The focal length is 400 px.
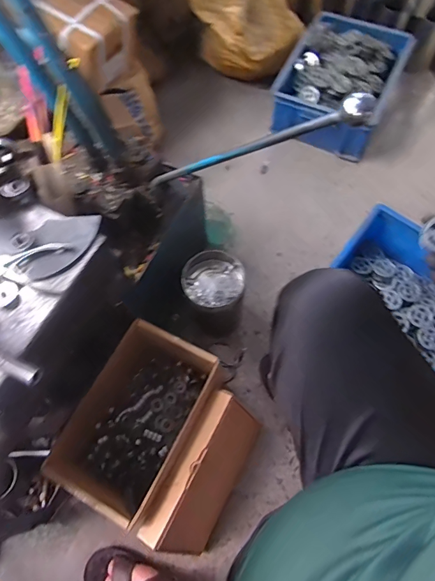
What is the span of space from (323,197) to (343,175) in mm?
85

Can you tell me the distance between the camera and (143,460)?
2.682ft

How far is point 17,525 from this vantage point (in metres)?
0.77

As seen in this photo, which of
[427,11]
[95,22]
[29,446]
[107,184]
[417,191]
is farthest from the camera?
[427,11]

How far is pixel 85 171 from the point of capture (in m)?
0.72

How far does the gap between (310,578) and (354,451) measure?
14.6 centimetres

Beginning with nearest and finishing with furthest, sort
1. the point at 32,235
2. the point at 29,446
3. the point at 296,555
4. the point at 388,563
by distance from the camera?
the point at 388,563, the point at 296,555, the point at 32,235, the point at 29,446

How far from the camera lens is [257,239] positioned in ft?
3.74

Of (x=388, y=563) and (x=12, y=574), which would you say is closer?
(x=388, y=563)

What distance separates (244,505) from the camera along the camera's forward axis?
0.82 metres

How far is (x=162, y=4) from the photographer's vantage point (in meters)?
1.23

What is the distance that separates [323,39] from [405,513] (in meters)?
1.27

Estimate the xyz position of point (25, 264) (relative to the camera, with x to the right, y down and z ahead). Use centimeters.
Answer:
(-26.5, -3.6, 54.6)

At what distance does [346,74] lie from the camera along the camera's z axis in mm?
1125

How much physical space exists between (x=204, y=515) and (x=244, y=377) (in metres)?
0.30

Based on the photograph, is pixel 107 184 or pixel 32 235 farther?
pixel 107 184

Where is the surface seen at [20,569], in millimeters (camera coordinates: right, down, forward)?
(-389, 549, 781)

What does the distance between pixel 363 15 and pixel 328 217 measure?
68.1 centimetres

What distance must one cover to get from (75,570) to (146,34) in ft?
4.74

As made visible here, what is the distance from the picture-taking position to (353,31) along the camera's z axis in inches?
48.26

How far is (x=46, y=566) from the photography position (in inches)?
31.56

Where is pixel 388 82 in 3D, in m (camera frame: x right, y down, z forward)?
(0.533, -0.648, 1.238)

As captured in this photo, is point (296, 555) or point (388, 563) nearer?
point (388, 563)
